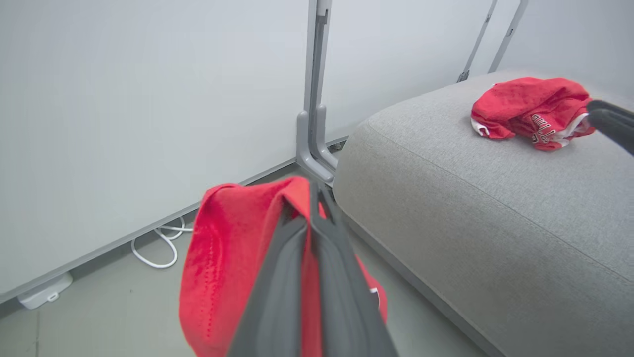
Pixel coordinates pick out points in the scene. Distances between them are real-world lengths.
The distance from point (396, 179) to point (101, 115) is 53.6 cm.
The real-world distance between point (393, 258) and point (110, 188) is approximately 61.2 cm.
Measured from the camera, point (396, 179) is 44.4 cm away.
